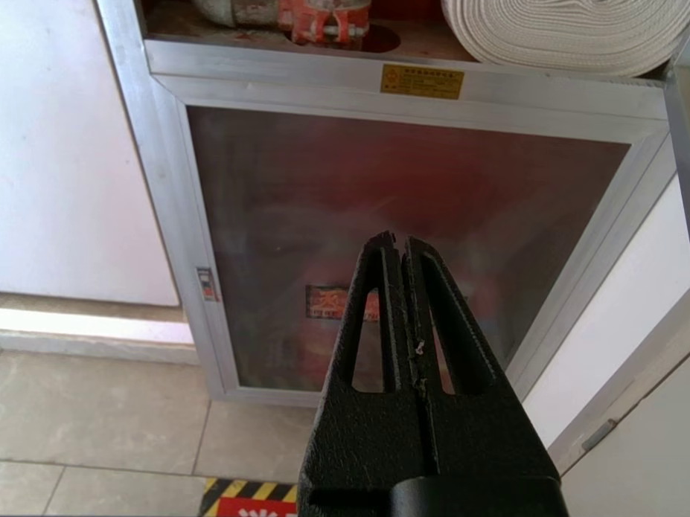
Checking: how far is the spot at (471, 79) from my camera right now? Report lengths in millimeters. 545mm
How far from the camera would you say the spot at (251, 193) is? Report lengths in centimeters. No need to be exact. 69cm
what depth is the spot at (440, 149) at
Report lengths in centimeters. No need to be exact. 61cm
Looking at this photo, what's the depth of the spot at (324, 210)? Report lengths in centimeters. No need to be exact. 70cm
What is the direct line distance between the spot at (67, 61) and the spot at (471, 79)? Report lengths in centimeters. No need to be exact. 65cm
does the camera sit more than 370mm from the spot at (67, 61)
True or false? true
